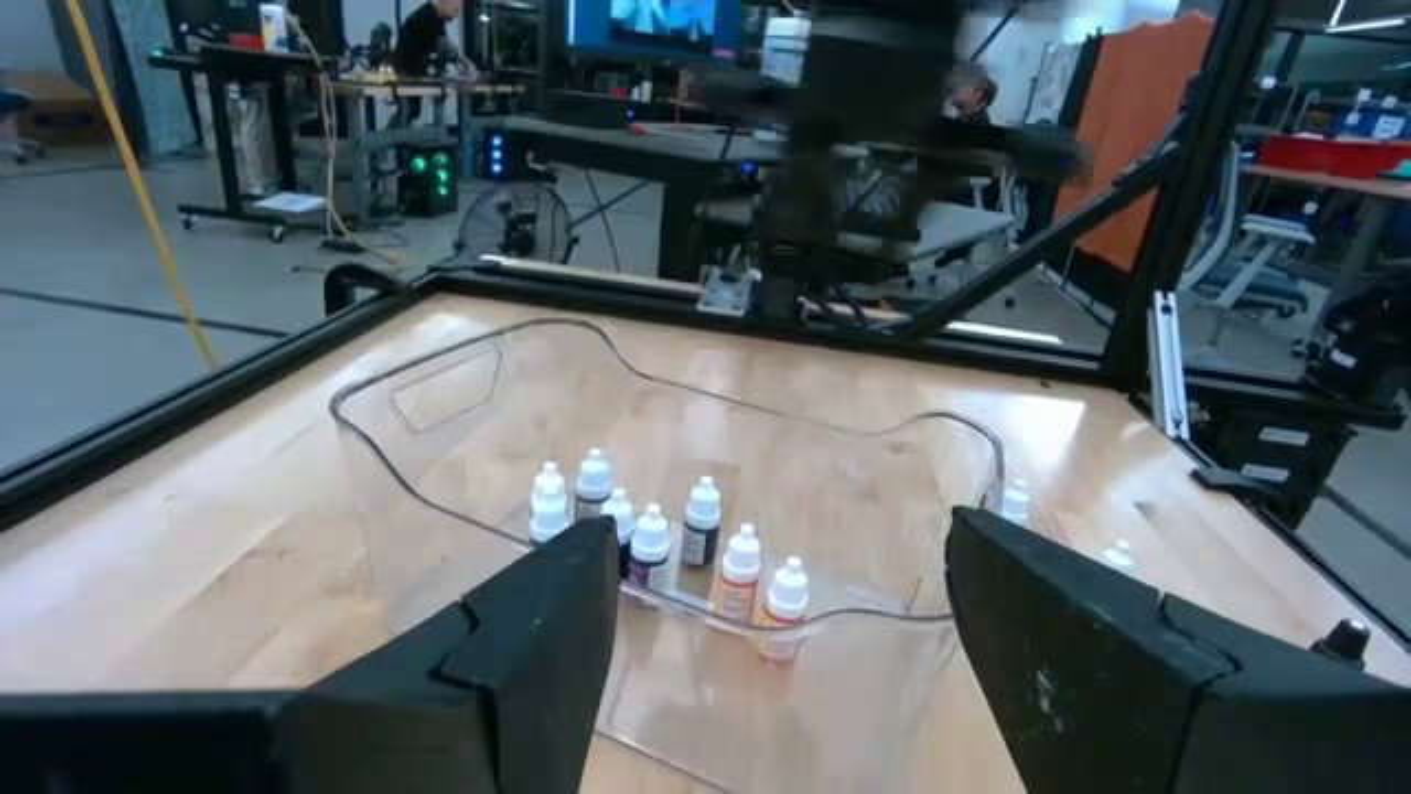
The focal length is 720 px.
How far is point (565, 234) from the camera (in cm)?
352.3
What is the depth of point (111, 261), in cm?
315.1
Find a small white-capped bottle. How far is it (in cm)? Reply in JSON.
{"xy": [596, 470], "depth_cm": 38.4}
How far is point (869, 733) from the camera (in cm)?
29.4
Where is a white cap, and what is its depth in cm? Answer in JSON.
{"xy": [653, 528], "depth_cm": 34.4}
